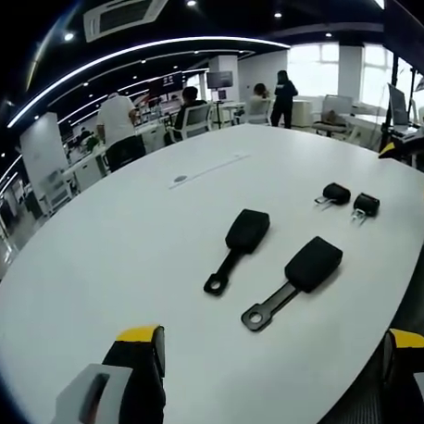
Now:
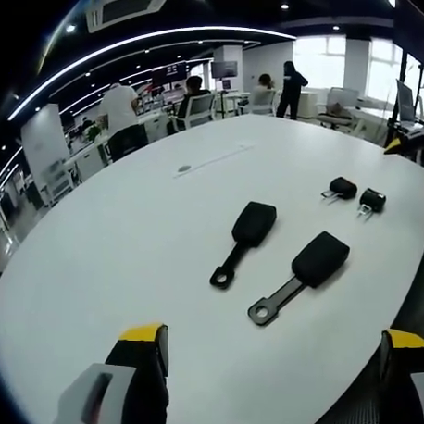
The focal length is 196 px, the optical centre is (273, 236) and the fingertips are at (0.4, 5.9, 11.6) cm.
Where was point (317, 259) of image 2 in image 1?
[310, 264]
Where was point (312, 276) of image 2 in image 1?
[305, 281]
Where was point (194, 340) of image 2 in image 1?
[189, 345]
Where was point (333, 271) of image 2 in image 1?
[327, 276]
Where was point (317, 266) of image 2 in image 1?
[310, 271]
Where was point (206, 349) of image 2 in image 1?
[201, 354]
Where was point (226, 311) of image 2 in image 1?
[220, 317]
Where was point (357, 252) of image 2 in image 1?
[351, 256]
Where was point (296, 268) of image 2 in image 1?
[289, 274]
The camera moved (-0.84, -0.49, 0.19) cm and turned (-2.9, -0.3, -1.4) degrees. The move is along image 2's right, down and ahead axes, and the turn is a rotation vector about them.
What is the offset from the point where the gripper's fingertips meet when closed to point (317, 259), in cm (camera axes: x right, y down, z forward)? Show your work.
Same point in image 1: (310, 264)
Lens distortion: small
Corrected for the turn = (310, 264) rotated by (2.9, 0.3, 1.4) degrees = (310, 255)
Disparity in x = 310 - 317 = -7 px, too small to triangulate
Estimated depth ≈ 24.3 cm
Right of the camera ≈ 5.6 cm
Down from the camera ≈ 2.9 cm
From the fingertips = (right, down, depth) - fingertips = (5.6, 2.9, 24.3) - (0.4, 5.9, 11.6) = (5.2, -3.0, 12.7) cm
Between the fingers? no
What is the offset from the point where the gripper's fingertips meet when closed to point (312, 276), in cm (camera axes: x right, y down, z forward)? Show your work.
Same point in image 1: (305, 281)
Lens distortion: small
Corrected for the turn = (305, 281) rotated by (2.9, 0.3, 1.4) degrees = (305, 271)
Disparity in x = 305 - 312 = -7 px, too small to triangulate
Estimated depth ≈ 23.1 cm
Right of the camera ≈ 4.8 cm
Down from the camera ≈ 4.8 cm
From the fingertips = (right, down, depth) - fingertips = (4.8, 4.8, 23.1) - (0.4, 5.9, 11.6) = (4.4, -1.1, 11.5) cm
Between the fingers? no
